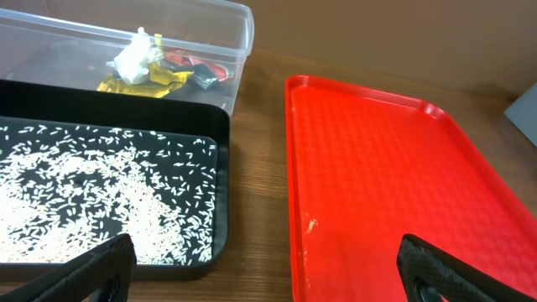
With the gripper as reference, the black tray near (36, 101) sits to the left.
The forward offset of the black tray near (36, 101) from the gripper's fingertips along the gripper's pointing direction is 20.0 centimeters.
